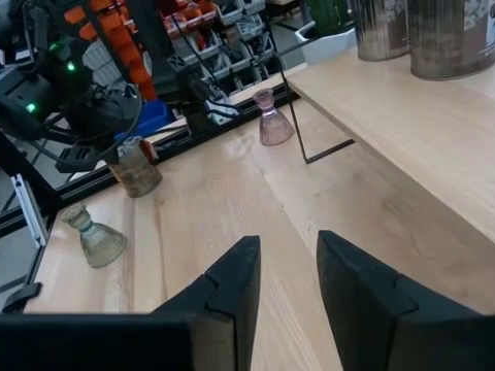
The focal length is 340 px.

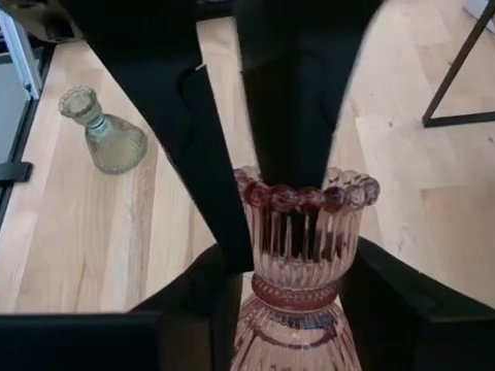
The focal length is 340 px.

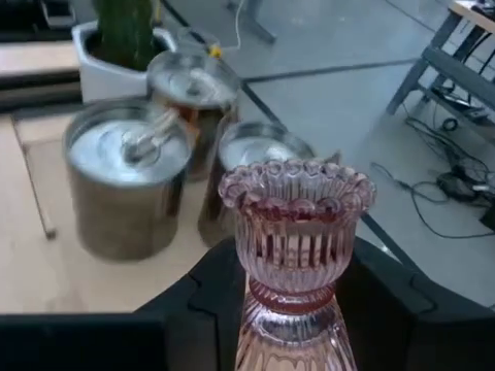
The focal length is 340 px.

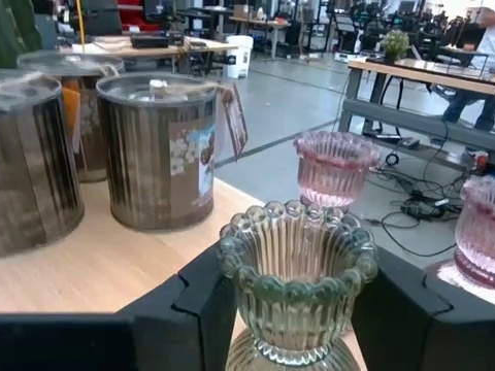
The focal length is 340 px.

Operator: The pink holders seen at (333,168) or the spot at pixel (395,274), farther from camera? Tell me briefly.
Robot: Farther: the pink holders seen at (333,168)
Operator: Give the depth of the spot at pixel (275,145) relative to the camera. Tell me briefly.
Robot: It's roughly 309.1cm from the lens.
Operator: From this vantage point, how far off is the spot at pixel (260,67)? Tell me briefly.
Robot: Approximately 588.2cm.
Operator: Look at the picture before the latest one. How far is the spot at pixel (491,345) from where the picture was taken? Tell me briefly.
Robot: The spot at pixel (491,345) sits about 4.0cm away.
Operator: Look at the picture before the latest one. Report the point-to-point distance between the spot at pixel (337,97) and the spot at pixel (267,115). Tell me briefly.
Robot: About 73.3cm, straight-line.
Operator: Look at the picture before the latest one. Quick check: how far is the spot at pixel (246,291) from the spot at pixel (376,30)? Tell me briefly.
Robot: Approximately 453.8cm.
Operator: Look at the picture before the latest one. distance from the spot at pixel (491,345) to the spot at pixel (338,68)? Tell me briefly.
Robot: Close to 324.3cm.
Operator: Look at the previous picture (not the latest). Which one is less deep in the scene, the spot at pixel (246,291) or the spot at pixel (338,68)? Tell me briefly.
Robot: Pretty sure it's the spot at pixel (246,291).
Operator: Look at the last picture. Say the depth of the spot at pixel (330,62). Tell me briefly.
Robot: Depth: 638.6cm.
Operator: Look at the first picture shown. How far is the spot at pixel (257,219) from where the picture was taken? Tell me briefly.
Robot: Around 48.5cm.
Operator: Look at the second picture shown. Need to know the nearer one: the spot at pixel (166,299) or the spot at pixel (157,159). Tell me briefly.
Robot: The spot at pixel (166,299), by the look of it.
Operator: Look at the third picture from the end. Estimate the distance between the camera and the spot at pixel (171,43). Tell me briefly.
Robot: The spot at pixel (171,43) sits about 5.8cm away.
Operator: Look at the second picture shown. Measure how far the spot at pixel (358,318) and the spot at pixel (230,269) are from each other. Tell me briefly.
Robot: That's roughly 3.5cm.
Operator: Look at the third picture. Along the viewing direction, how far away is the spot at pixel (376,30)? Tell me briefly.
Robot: The depth is 392.4cm.
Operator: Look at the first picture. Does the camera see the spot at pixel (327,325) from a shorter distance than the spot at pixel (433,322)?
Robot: no
